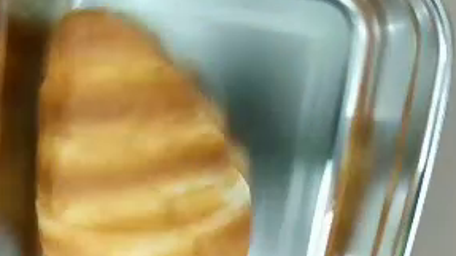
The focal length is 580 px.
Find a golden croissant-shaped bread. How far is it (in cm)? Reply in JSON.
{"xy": [143, 201], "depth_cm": 16.3}
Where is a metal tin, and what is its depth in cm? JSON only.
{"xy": [310, 31], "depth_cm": 18.6}
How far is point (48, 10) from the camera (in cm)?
18.1
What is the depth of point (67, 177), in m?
0.165
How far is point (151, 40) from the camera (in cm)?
17.7
